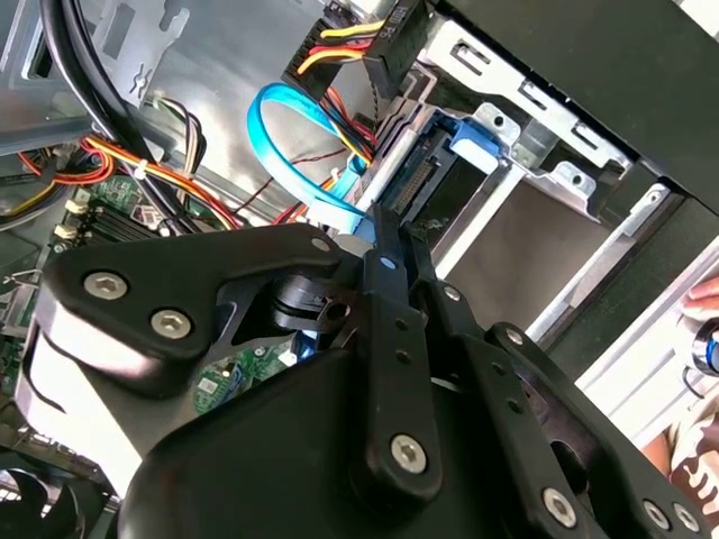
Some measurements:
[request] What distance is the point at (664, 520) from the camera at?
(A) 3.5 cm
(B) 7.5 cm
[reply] B
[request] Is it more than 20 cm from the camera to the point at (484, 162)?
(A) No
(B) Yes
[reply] A
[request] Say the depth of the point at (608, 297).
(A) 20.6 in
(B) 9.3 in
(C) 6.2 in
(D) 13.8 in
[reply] C
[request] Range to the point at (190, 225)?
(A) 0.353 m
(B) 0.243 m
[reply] B
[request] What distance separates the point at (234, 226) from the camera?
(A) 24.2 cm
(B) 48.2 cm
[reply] A
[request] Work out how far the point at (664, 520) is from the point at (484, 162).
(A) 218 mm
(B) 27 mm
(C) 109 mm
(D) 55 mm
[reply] C
